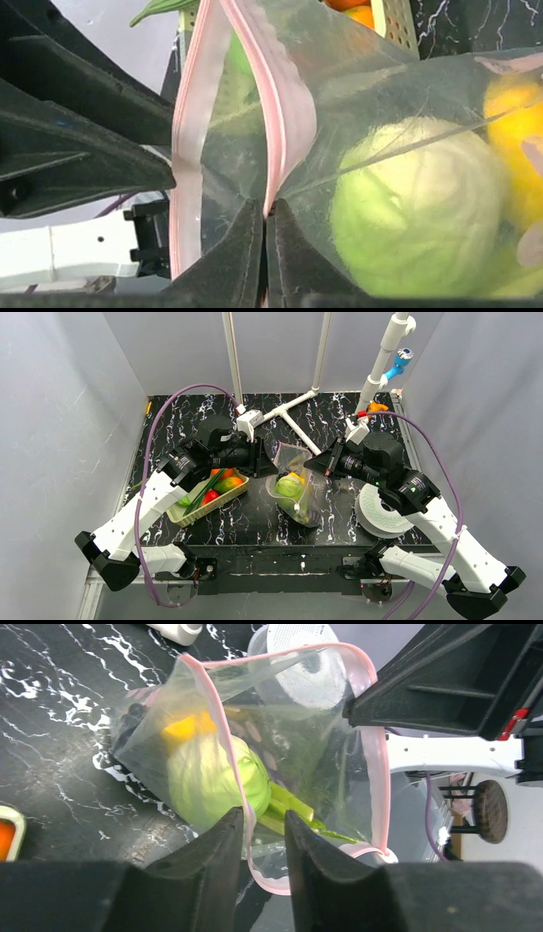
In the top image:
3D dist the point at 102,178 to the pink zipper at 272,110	10.2 cm
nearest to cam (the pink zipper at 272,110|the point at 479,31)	The pink zipper at 272,110
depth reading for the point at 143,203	60.7 cm
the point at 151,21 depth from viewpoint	81.9 cm
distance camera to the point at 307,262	9.6 cm
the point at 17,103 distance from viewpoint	18.5 cm
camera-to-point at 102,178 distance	21.0 cm
